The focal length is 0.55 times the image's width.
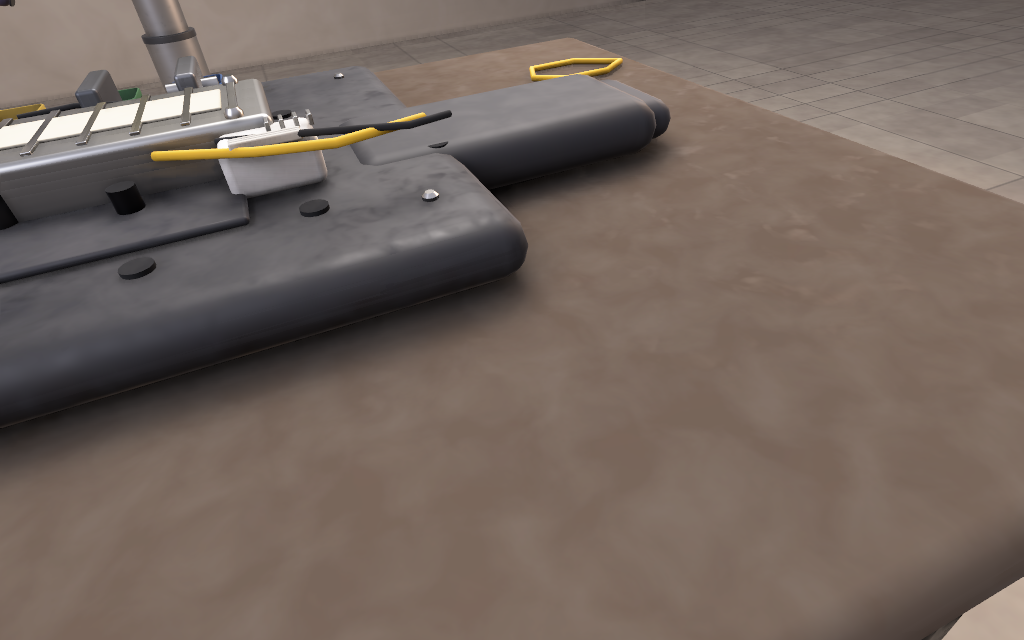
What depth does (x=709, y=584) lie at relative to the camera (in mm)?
265

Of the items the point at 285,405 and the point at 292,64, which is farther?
the point at 292,64

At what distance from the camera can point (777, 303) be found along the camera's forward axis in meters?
0.427

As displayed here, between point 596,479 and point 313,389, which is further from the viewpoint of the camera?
point 313,389

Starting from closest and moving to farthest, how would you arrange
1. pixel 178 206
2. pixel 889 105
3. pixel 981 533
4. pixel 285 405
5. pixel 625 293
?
pixel 981 533 < pixel 285 405 < pixel 625 293 < pixel 178 206 < pixel 889 105

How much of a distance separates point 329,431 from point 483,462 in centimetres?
10.1

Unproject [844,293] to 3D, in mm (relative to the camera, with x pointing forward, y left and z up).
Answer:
(430, -248, 20)

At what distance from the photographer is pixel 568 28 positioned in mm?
4823

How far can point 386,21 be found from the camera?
4.774 m

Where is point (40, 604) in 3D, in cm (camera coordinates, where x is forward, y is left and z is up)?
(28.1, 23.0, -13.9)

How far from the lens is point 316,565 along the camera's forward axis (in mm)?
287

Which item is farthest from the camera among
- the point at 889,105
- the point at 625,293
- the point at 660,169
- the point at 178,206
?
the point at 889,105

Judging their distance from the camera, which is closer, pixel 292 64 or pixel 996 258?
pixel 996 258

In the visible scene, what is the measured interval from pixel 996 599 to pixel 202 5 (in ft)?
17.341

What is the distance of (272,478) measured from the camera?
0.332 metres

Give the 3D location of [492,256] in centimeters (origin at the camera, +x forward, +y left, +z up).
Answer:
(43.5, 1.5, 4.8)

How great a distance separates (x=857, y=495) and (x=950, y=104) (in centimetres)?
341.5

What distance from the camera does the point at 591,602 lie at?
263 mm

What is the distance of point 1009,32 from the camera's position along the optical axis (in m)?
3.767

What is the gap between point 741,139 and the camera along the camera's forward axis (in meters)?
0.677

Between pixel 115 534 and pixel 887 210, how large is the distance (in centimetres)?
63.0

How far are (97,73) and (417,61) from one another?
401.0 centimetres

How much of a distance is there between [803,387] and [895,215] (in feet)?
0.859
